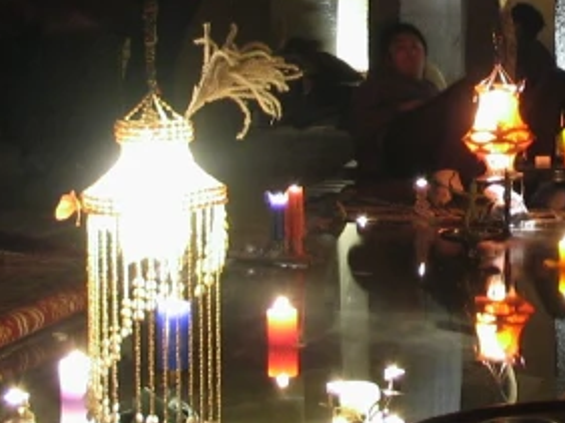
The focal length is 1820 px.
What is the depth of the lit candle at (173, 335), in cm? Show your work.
Edges: (173, 298), (173, 372)
Actual size ≈ 22.5 cm
Apparent size = 372 − 298 = 74 px
Distance from the camera = focal length × actual size / apparent size = 1820 × 22.5 / 74 = 553.4 cm
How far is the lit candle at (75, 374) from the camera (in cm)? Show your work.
Edges: (73, 348), (73, 400)
Actual size ≈ 15.2 cm
Apparent size = 400 − 348 = 52 px
Distance from the camera = focal length × actual size / apparent size = 1820 × 15.2 / 52 = 532.0 cm
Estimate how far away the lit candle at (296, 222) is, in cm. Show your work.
Edges: (295, 184), (295, 260)
Actual size ≈ 37.5 cm
Apparent size = 260 − 184 = 76 px
Distance from the camera = focal length × actual size / apparent size = 1820 × 37.5 / 76 = 898.0 cm
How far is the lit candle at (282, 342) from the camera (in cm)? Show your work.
Edges: (282, 295), (282, 388)
Actual size ≈ 31.6 cm
Apparent size = 388 − 295 = 93 px
Distance from the camera = focal length × actual size / apparent size = 1820 × 31.6 / 93 = 618.4 cm
